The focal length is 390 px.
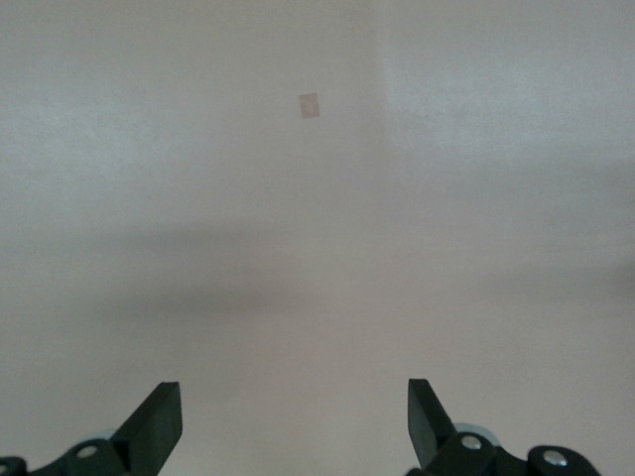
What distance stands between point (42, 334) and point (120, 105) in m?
0.36

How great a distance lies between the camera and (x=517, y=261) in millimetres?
530

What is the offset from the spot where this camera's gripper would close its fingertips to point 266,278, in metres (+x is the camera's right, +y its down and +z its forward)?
(-0.066, -0.012, 0.378)

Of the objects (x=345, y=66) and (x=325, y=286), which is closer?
(x=345, y=66)

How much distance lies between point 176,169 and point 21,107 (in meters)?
0.22

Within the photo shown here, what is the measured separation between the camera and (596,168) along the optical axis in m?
0.50

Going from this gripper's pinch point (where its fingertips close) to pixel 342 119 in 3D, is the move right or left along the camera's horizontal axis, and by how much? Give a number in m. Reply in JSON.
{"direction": "right", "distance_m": 0.039}

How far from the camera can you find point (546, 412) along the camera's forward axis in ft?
1.87

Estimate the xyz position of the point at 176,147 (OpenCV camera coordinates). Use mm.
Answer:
(-193, -127, 512)

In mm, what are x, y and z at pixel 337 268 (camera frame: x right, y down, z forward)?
(24, 36, 538)

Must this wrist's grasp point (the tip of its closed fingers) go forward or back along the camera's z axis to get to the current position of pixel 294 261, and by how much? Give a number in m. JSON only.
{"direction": "forward", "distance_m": 0.373}

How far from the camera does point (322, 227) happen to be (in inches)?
20.77

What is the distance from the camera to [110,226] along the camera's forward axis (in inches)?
21.02

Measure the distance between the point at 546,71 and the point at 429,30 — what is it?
6.24 inches

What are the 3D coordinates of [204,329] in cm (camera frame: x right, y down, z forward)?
(-16.9, 12.7, 55.9)

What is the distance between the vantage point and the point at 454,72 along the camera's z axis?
0.49 metres

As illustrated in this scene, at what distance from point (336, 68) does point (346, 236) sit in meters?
0.22

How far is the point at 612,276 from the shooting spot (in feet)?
1.74

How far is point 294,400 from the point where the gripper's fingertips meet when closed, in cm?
45.0

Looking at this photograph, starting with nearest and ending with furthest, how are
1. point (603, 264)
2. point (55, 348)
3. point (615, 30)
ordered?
point (615, 30) → point (603, 264) → point (55, 348)

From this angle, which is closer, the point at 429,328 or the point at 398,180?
the point at 398,180

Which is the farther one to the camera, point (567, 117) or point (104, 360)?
point (104, 360)

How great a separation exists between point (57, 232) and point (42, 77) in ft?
0.67

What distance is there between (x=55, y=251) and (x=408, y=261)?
49.9 centimetres

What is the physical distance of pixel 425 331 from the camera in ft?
1.81

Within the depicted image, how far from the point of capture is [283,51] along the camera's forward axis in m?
0.49

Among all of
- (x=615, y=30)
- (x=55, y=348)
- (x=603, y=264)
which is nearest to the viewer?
(x=615, y=30)
